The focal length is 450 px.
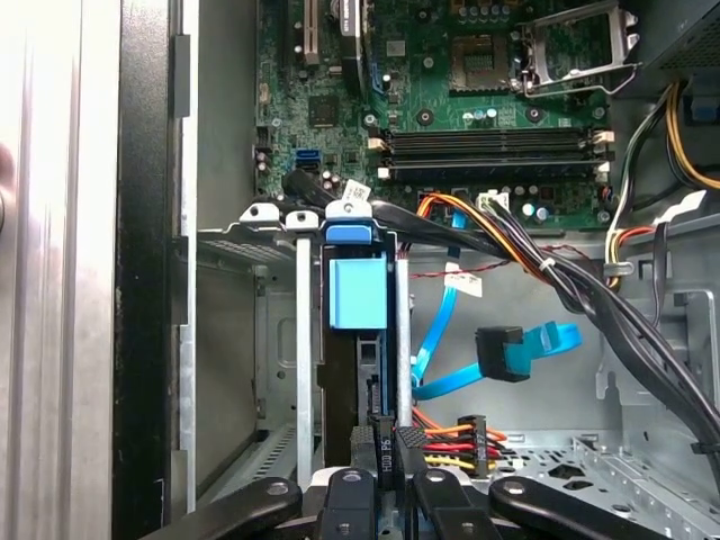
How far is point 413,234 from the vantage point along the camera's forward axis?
0.247 meters

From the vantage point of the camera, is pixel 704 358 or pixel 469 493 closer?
pixel 469 493

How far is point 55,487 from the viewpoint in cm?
33.1

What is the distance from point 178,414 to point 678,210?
255 millimetres

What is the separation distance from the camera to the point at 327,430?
169 mm

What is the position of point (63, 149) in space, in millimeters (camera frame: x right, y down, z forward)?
(-231, -99, 347)

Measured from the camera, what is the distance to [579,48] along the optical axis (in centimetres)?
29.9

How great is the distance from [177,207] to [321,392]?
0.087 meters

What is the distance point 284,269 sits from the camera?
324 mm

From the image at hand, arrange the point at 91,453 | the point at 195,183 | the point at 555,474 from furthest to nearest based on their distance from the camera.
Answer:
the point at 91,453 > the point at 555,474 > the point at 195,183

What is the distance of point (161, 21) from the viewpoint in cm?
16.0

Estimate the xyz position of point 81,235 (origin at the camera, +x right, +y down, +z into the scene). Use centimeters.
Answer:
(-21.3, -3.0, 34.2)

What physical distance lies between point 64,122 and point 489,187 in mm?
330

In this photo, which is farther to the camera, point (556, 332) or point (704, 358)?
point (704, 358)

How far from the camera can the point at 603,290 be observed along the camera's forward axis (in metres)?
0.229

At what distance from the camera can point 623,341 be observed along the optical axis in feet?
0.656

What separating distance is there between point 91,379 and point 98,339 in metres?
0.031

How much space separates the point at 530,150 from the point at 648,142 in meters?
0.086

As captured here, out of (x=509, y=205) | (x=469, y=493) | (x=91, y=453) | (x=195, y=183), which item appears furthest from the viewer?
(x=91, y=453)

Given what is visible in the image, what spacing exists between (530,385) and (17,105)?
449mm

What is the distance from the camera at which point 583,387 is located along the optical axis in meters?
0.310

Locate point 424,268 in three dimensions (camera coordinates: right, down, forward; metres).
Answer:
(0.048, -0.005, 0.317)

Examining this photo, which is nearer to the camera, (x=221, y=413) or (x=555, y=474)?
(x=221, y=413)
